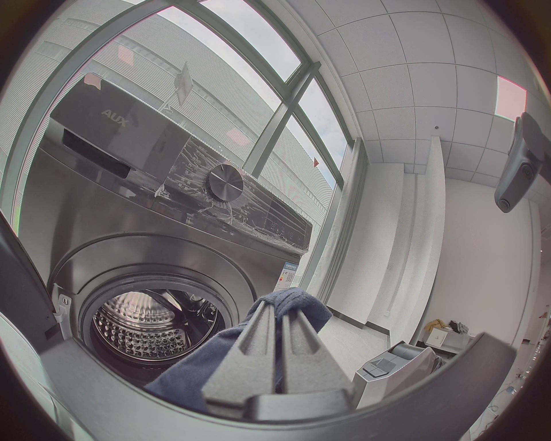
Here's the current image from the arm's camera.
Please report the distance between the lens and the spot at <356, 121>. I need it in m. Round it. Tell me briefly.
Along the camera's viewing axis, the spot at <356, 121> is 1.82 m out.
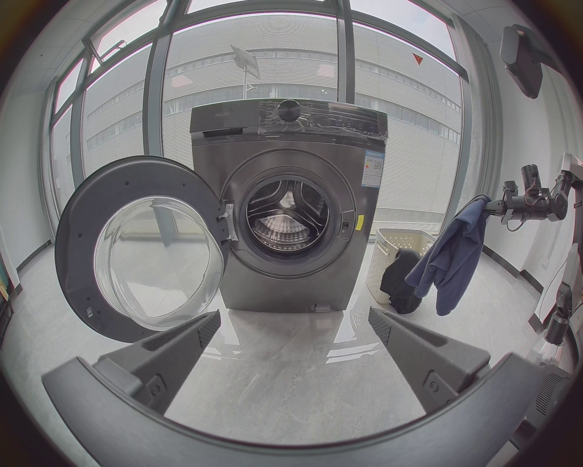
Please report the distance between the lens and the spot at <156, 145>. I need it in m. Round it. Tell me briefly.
Along the camera's viewing axis, the spot at <156, 145> is 0.91 m out.
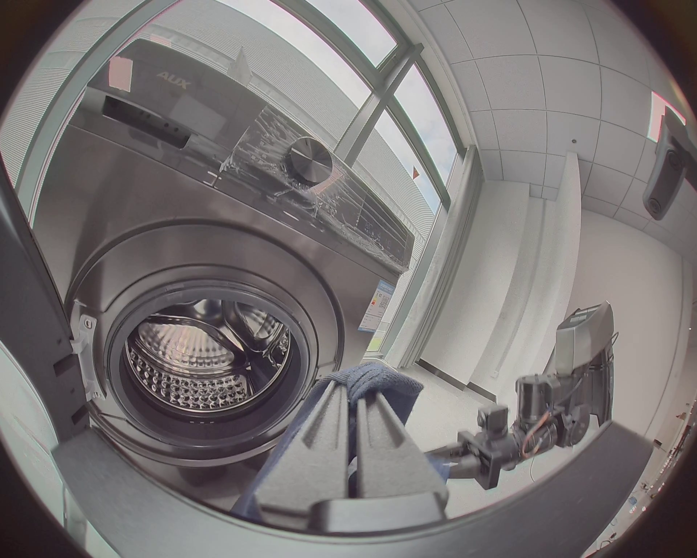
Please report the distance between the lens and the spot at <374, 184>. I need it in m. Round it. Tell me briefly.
Along the camera's viewing axis, the spot at <374, 184> is 1.25 m out.
